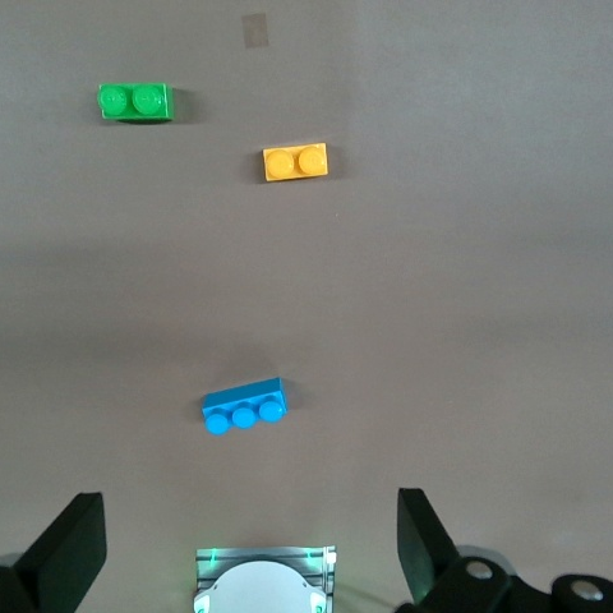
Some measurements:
Operator: Copying the photo's arrangement of the green brick seen at (123,101) and the blue brick seen at (245,405) onto a shelf, which side would the blue brick seen at (245,405) occupy, left or right?
Robot: right
Operator: Splitting the image with a vertical line between the green brick seen at (123,101) and the yellow block seen at (304,160), is the yellow block seen at (304,160) in the left or right part?
Robot: right
